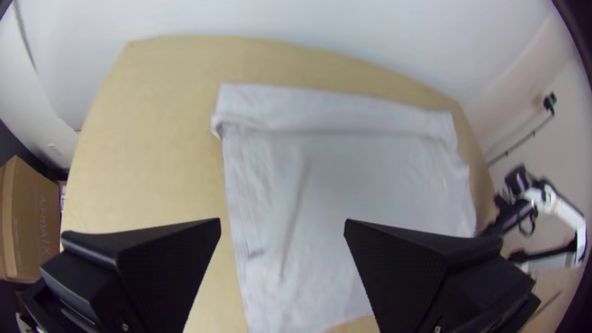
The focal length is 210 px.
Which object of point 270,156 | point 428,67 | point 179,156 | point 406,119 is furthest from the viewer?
point 428,67

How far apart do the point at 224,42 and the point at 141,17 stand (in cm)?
22.5

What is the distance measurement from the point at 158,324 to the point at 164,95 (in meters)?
0.356

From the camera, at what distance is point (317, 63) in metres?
0.449

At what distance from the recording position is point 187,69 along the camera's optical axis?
0.346m

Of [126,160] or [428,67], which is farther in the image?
[428,67]

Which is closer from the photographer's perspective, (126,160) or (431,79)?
(126,160)

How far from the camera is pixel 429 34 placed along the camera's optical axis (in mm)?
438

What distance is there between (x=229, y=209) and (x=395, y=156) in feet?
1.073

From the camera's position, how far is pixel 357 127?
15.27 inches

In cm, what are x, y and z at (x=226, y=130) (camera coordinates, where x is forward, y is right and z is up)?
(31.3, -8.4, 5.8)

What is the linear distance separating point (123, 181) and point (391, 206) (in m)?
0.424

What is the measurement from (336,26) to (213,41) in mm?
305

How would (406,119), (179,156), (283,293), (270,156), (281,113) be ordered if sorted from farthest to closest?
(406,119), (281,113), (270,156), (179,156), (283,293)

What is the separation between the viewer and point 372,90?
0.464 metres

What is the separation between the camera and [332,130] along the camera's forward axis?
1.203 ft

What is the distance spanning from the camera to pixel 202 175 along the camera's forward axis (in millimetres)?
275

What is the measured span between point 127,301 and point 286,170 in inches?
10.96

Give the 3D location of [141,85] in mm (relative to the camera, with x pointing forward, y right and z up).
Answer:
(308, -259, 154)

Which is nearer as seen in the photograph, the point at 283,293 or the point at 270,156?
the point at 283,293

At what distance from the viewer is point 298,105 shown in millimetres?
371

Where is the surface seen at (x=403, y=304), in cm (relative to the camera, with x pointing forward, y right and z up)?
(5.3, 4.1, -4.6)

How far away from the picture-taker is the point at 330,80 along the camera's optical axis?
0.432 meters
